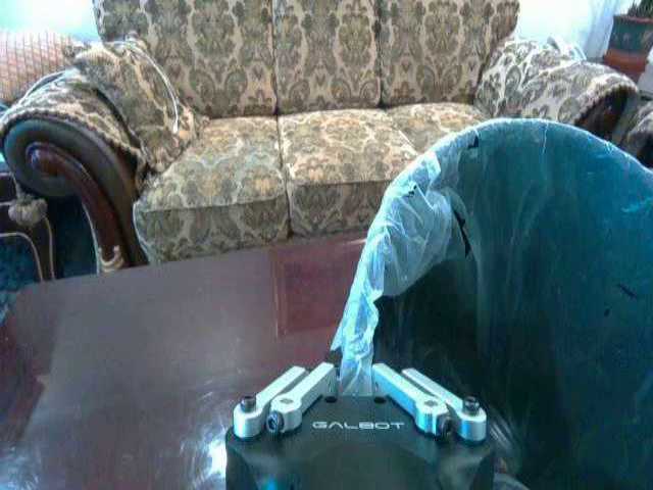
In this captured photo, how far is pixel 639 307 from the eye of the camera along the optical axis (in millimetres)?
211

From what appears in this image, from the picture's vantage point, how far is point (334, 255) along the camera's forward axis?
0.794 meters

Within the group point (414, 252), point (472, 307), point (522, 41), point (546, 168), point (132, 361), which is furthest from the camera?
point (522, 41)

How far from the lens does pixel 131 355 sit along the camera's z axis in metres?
0.597

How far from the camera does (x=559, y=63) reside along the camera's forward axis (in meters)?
1.411

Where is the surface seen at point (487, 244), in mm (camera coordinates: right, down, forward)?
(122, -2, 256)

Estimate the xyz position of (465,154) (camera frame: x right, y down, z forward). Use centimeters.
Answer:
(9.2, -4.7, 22.3)

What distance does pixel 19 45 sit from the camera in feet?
4.268

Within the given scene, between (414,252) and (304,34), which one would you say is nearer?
(414,252)

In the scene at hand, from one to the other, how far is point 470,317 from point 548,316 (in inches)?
2.27

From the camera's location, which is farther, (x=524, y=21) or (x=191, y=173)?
(x=524, y=21)

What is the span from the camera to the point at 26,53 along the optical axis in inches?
50.51

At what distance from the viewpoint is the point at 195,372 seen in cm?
57.4

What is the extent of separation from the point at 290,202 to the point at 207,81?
68.4cm

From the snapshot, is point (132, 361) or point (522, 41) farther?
point (522, 41)

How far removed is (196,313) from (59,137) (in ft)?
2.344

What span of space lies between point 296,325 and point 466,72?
153.9cm

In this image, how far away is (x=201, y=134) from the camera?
1.397 metres

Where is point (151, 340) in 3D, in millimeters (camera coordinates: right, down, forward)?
(-336, 131, 620)

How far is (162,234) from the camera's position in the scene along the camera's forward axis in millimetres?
1124

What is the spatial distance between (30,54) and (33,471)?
1.372 meters

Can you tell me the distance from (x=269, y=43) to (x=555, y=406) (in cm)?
156.2

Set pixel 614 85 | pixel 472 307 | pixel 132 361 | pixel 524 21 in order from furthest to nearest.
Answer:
pixel 524 21 > pixel 614 85 > pixel 132 361 > pixel 472 307
